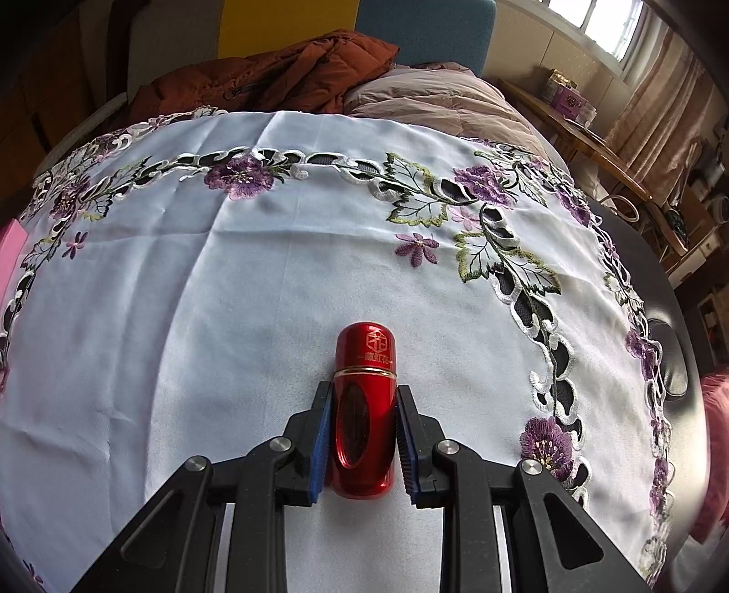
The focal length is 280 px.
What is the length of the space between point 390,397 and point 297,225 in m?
0.118

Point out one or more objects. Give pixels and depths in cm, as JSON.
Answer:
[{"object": "embroidered white tablecloth", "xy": [228, 318], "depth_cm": 13.0}, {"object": "red metallic capsule", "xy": [365, 406], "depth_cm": 10.2}]

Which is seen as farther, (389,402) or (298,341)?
(298,341)

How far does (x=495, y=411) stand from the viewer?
128 mm

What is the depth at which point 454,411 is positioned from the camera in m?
0.126

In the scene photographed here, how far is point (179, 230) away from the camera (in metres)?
0.149

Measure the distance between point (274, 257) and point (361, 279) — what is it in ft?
0.168

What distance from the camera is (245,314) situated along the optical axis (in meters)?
0.133

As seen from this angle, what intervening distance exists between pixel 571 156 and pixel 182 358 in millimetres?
886

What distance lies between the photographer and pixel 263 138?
0.207m

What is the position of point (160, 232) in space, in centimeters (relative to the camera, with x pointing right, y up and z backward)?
(-13.6, 5.8, -14.5)

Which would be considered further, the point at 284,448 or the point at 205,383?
the point at 205,383

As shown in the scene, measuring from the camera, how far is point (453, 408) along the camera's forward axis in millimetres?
126

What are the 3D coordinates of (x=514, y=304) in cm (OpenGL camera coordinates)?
(9.8, 1.0, -16.3)

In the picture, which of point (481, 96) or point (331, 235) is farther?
point (481, 96)

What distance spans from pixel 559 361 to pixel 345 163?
0.217 metres

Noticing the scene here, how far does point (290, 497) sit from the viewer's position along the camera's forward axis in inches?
2.52

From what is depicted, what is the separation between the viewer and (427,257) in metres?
0.166
